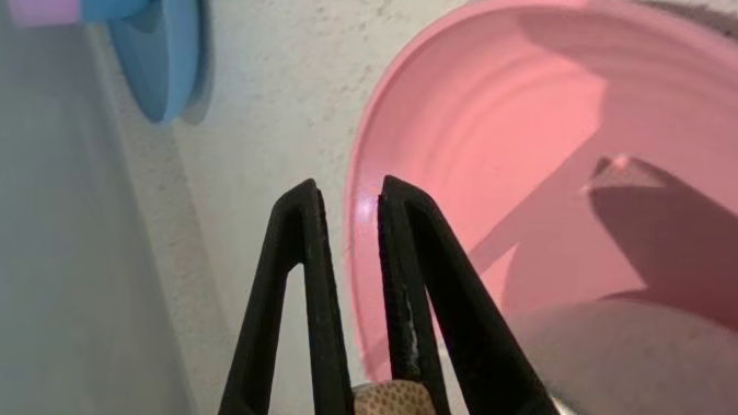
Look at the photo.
| Euclidean the pink plate located at (x=676, y=166)–the surface at (x=504, y=158) | 2.1 inches |
| Euclidean the surface at (x=410, y=23)–the surface at (x=727, y=59) | 5.0 inches |
| Euclidean the surface at (x=716, y=199)–the surface at (x=641, y=284) | 1.3 inches |
